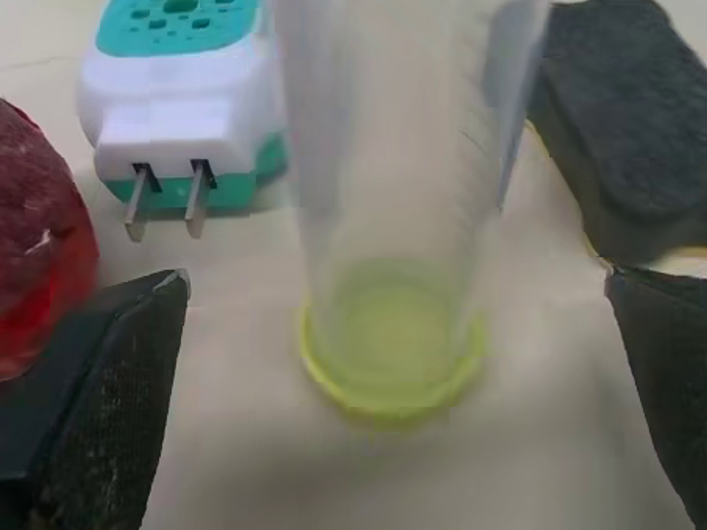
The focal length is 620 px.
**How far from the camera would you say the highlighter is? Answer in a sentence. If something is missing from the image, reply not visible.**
not visible

